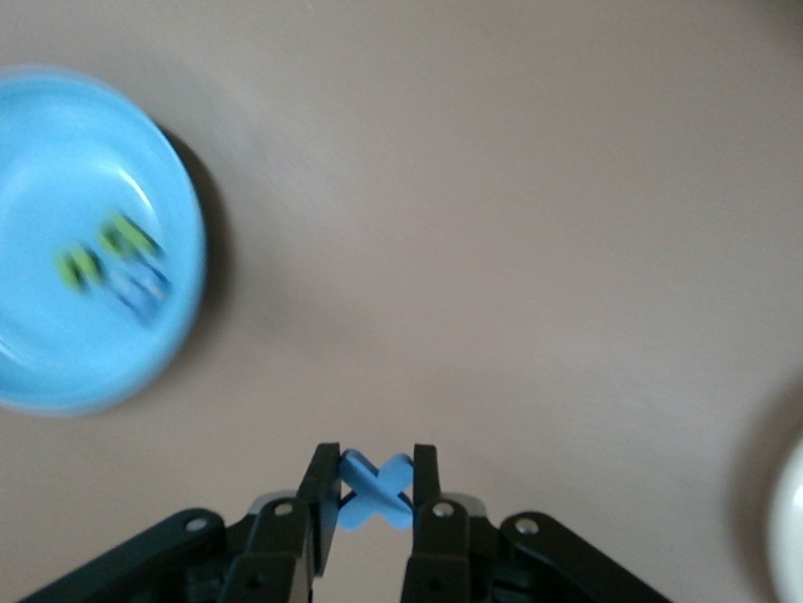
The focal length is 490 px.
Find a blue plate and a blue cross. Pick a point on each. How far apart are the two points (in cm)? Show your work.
Blue plate: at (102, 225), depth ~ 30.5 cm
Blue cross: at (378, 489), depth ~ 14.7 cm
Difference across the image ~ 21.2 cm
Depth difference = 30.5 - 14.7 = 15.8 cm
Straight-line distance = sqrt(difference across the image**2 + depth difference**2) = sqrt(21.2**2 + 15.8**2) = 26.4 cm
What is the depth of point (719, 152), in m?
0.284
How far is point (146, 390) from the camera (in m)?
0.314
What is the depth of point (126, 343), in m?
0.304
